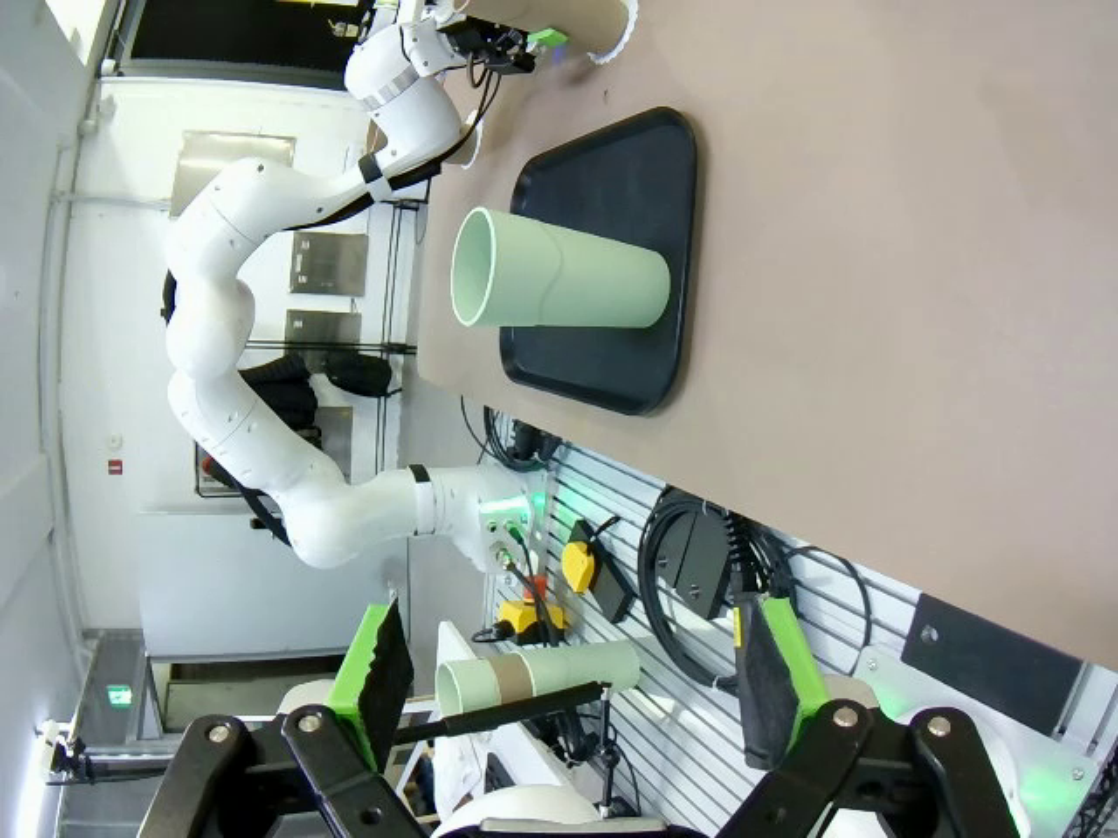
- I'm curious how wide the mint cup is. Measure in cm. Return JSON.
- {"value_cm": 7.5}
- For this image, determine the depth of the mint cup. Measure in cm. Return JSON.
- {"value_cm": 44.7}
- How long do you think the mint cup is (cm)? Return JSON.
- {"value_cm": 17.3}
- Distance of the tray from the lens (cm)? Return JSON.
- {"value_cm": 51.3}
